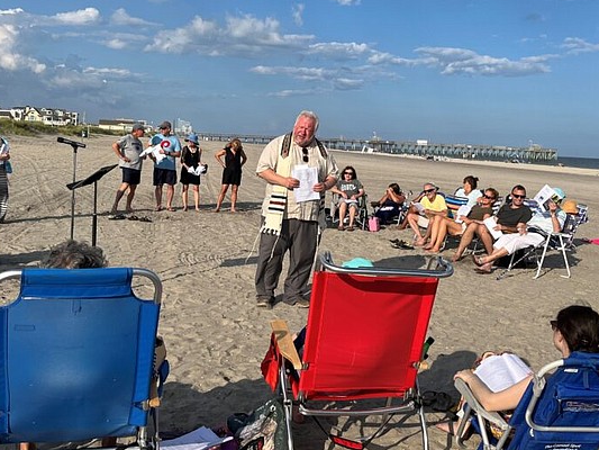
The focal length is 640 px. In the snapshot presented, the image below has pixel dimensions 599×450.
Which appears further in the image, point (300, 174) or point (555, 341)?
point (300, 174)

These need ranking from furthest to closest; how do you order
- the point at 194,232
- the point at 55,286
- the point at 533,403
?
1. the point at 194,232
2. the point at 533,403
3. the point at 55,286

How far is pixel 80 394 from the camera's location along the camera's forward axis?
2634 mm

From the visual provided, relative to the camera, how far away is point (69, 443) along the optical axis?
357cm

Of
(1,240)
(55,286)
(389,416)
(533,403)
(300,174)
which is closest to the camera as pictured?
(55,286)

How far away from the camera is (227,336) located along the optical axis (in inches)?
211

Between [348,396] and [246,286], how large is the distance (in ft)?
12.1

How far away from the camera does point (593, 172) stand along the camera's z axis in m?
45.4

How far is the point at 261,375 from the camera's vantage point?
4611 millimetres

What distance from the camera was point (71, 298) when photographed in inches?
99.1

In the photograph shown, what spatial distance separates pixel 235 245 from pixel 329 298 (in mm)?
6130

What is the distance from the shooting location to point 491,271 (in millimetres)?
8741

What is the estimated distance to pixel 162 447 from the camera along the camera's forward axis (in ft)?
10.7

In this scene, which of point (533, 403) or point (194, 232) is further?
point (194, 232)

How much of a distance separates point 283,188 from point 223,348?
1669 millimetres

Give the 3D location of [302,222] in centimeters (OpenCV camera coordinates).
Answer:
(3, -3, 604)

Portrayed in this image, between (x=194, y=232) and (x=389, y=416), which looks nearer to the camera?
(x=389, y=416)

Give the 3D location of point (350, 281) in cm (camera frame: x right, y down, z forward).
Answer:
(26, 29, 329)

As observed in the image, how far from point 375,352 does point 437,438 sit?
0.89 metres

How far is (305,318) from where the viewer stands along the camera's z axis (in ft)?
19.7

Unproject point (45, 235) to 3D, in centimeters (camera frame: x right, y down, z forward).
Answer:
(-358, 15, 901)

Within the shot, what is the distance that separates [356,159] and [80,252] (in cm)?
4493

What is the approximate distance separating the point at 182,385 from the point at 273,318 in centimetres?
168
